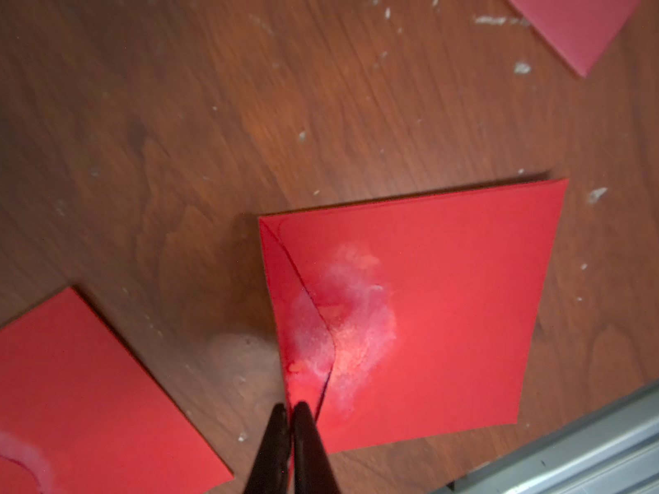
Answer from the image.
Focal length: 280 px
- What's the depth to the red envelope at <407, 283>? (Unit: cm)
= 10.7
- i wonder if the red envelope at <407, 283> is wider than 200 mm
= no
